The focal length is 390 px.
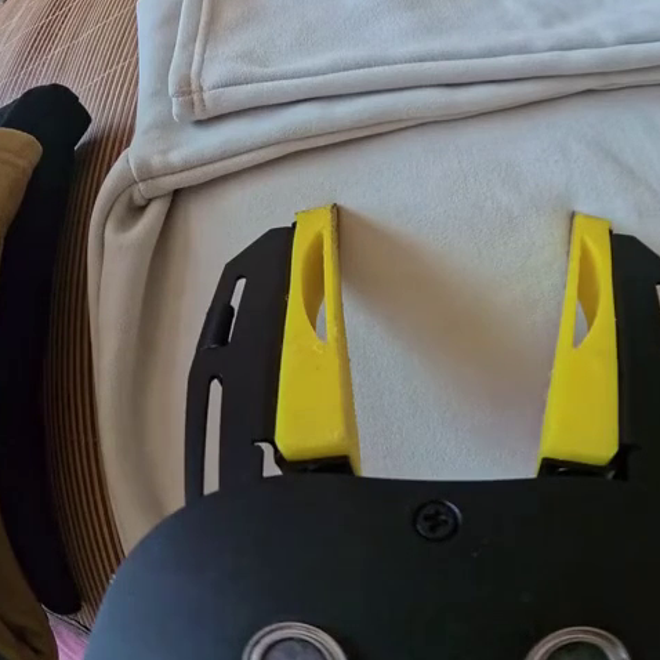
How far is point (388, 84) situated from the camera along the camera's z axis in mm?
187

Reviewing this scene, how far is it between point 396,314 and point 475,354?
43 mm

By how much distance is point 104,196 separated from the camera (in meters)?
0.222

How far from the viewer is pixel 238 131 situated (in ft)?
0.699

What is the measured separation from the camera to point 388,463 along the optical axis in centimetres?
18.5

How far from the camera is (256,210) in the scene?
0.726ft

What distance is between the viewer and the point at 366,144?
0.208 meters

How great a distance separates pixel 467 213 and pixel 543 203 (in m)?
0.043

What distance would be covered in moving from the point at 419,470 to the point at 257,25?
290 mm

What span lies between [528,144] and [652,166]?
0.080m

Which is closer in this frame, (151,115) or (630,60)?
(630,60)

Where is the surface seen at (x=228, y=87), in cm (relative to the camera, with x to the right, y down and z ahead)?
(-7.2, -14.1, 21.1)

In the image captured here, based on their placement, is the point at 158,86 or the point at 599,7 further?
the point at 158,86

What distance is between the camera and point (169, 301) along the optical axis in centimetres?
22.9

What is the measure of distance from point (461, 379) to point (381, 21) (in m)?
0.220

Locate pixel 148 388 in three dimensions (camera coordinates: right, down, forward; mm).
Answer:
(-105, 37, 223)

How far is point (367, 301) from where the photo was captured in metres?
0.196

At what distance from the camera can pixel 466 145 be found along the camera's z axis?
19.1cm

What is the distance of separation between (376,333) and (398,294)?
2.2 cm

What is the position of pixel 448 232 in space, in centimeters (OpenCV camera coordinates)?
(6.0, -4.9, 18.9)
